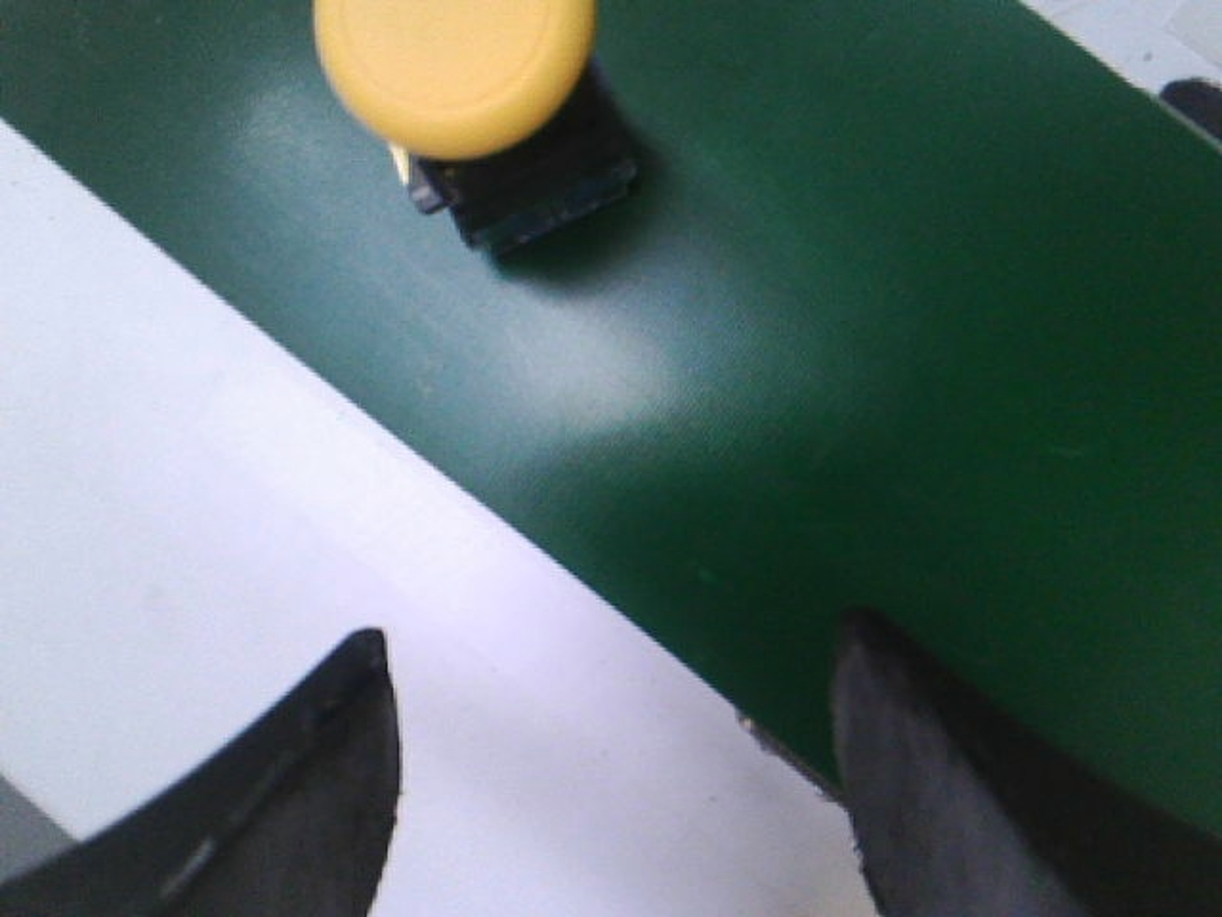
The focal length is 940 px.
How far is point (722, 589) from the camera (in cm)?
19.5
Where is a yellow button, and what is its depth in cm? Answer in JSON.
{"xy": [451, 77], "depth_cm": 12.2}
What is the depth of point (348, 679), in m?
0.097
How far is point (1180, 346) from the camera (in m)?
0.190
